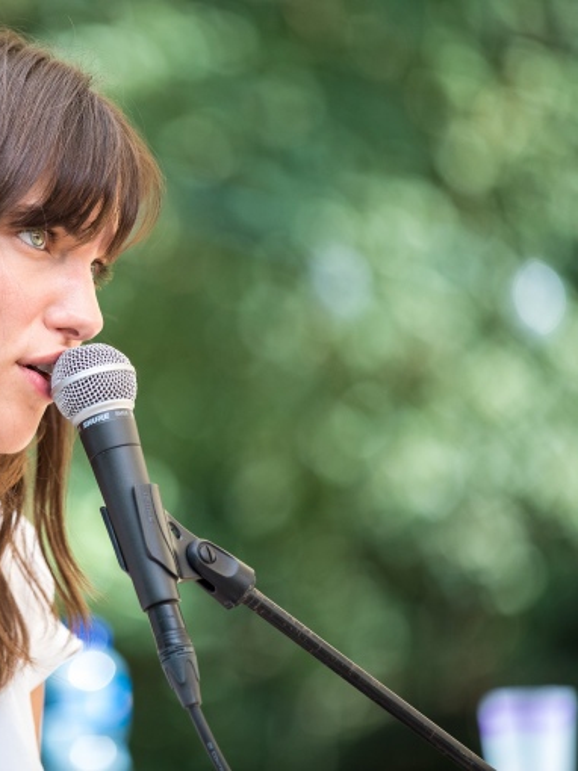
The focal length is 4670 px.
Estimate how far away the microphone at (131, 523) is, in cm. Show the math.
Opposite edges: (97, 342), (182, 704)
Physical size parallel to the image plane ≈ 21.2 cm
Size in pixels = sqrt((182 - 97)^2 + (704 - 342)^2) = 372 px
Depth = focal length * physical size / size in pixels = 4670 * 21.2 / 372 = 266.1 cm
